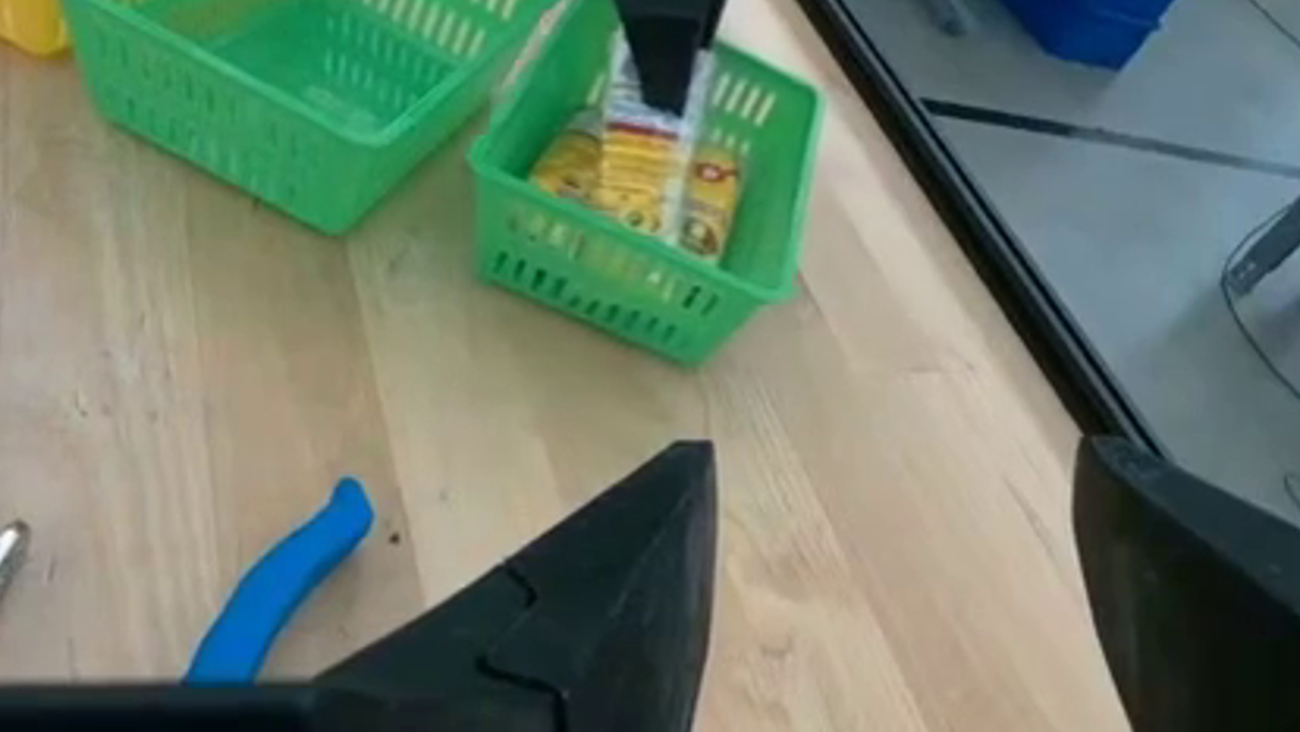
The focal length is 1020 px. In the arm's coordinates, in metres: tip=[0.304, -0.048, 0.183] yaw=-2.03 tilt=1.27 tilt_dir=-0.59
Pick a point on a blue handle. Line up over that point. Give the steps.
Blue handle: pixel (306, 554)
Spot straight below the gripper: below the image
Gap right in the image ≈ -0.072 m
Gap up in the image ≈ 0.080 m
Image right, in the arm's axes = (cos(yaw), sin(yaw)) = (cos(-2.03), sin(-2.03)) = (-0.443, -0.896)
Image up, in the arm's axes = (-sin(yaw), cos(yaw)) = (0.896, -0.443)
Move = gap right × image right + gap up × image up = -0.072 × (-0.443, -0.896) + 0.080 × (0.896, -0.443) = (0.104, 0.029) m
New position = tip + move = (0.304, -0.048) + (0.104, 0.029) = (0.408, -0.019) m
Distance to move = √(0.104² + 0.029²) = 0.108 m
Lined up to begin with (within 0.02 m)? 0.108 ≥ 0.02, so no
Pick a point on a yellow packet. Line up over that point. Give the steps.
Yellow packet: pixel (717, 171)
Spot straight below the gripper: below the image
Gap right in the image ≈ 0.017 m
Gap up in the image ≈ 0.292 m
Image right, in the arm's axes = (cos(yaw), sin(yaw)) = (cos(-2.03), sin(-2.03)) = (-0.443, -0.896)
Image up, in the arm's axes = (-sin(yaw), cos(yaw)) = (0.896, -0.443)
Move = gap right × image right + gap up × image up = 0.017 × (-0.443, -0.896) + 0.292 × (0.896, -0.443) = (0.254, -0.145) m
New position = tip + move = (0.304, -0.048) + (0.254, -0.145) = (0.558, -0.193) m
Distance to move = √(0.254² + (-0.145)²) = 0.292 m
Lined up to begin with (within 0.02 m)? 0.292 ≥ 0.02, so no
